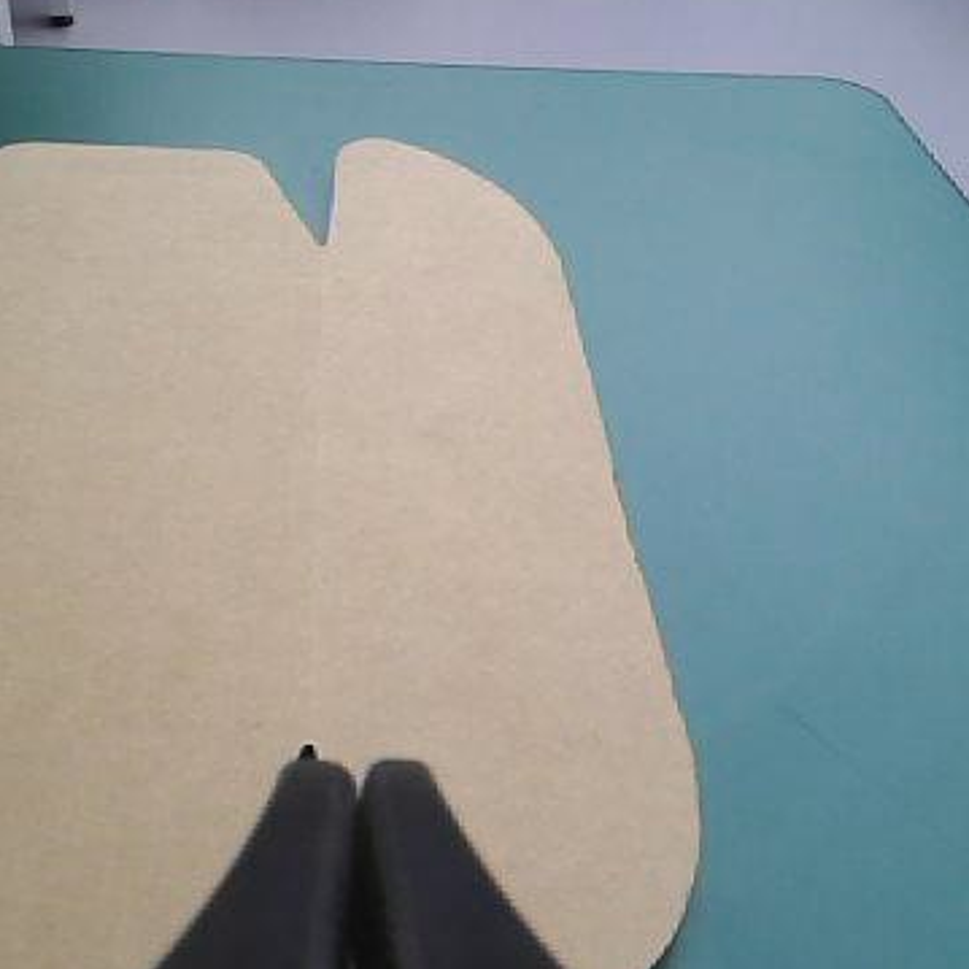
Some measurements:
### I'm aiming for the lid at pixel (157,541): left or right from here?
left

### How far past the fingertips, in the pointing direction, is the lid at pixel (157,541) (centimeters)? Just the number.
27.0

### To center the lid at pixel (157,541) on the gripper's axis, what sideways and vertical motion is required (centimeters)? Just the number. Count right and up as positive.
-5.7, -8.0

